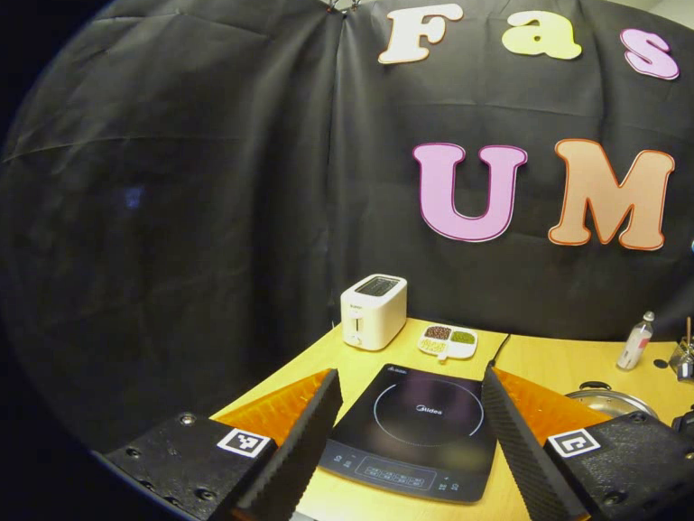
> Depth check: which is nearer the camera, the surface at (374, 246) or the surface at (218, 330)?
The surface at (218, 330).
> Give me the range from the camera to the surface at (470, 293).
Around 742mm.
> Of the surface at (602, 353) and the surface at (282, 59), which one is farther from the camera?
The surface at (282, 59).
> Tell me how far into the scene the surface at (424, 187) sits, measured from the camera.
Around 724mm.
